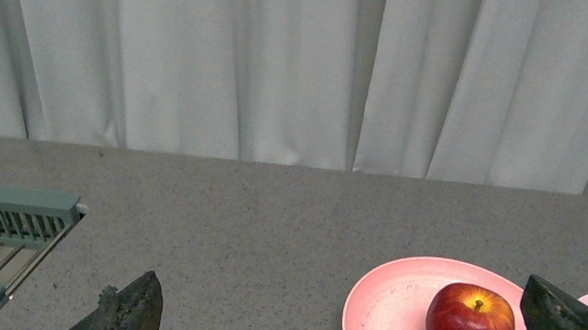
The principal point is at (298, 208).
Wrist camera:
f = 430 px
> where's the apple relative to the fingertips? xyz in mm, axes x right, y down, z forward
141, 80, 276
